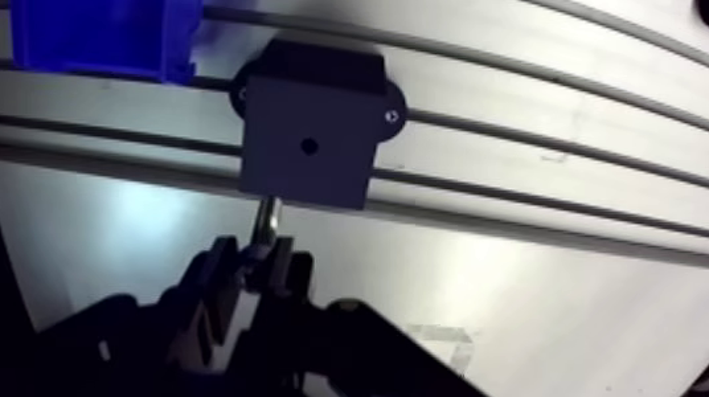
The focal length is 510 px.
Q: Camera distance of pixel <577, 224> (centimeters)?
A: Roughly 39 centimeters from the viewpoint.
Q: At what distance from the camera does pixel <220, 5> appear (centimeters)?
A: 30 centimeters from the camera.
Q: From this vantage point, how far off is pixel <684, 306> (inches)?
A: Maybe 17 inches.
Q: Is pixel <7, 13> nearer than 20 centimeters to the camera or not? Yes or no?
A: no
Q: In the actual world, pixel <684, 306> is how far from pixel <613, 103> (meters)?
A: Somewhere around 0.25 meters.
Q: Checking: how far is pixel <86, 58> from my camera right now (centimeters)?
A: 28 centimeters from the camera.
